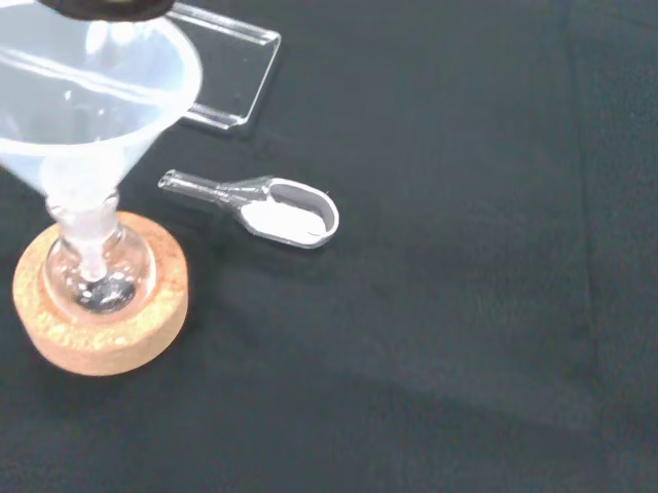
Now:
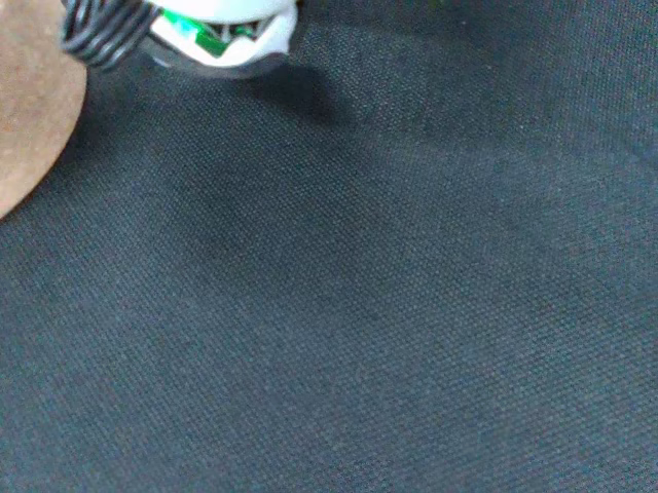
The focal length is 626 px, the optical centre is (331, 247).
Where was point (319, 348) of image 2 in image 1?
[279, 397]
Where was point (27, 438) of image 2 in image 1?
[187, 427]
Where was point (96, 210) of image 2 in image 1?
[197, 348]
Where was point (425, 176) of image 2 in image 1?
[311, 339]
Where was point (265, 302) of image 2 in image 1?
[260, 382]
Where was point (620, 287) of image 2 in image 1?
[369, 378]
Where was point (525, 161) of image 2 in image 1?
[343, 335]
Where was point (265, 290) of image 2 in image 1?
[260, 378]
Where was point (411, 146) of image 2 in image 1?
[306, 327]
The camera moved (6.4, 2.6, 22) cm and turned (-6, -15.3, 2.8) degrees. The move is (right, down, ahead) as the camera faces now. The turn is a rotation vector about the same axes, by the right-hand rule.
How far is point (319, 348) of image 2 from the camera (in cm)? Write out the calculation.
Match in image 1: (279, 397)
Lens distortion: small
Without the rotation = (279, 397) rotated by (6, 15.3, -2.8) degrees = (453, 329)
Disparity in x = 453 - 319 = 134 px
Pixels from centre = 453 - 331 = 122 px
Depth = (focal length · move right - pixels from centre · move ahead) / disparity = (626 · 6.4 - 122 · 22) / 134 = (4006.4 - 2684) / 134 = 1322.4 / 134 = 9.9 cm
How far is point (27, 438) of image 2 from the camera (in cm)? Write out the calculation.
Match in image 1: (187, 427)
Lens distortion: small
Without the rotation = (187, 427) rotated by (6, 15.3, -2.8) degrees = (365, 357)
Disparity in x = 365 - 27 = 338 px
Pixels from centre = 365 - 331 = 34 px
Depth = (focal length · move right - pixels from centre · move ahead) / disparity = (626 · 6.4 - 34 · 22) / 338 = (4006.4 - 748) / 338 = 3258.4 / 338 = 9.6 cm
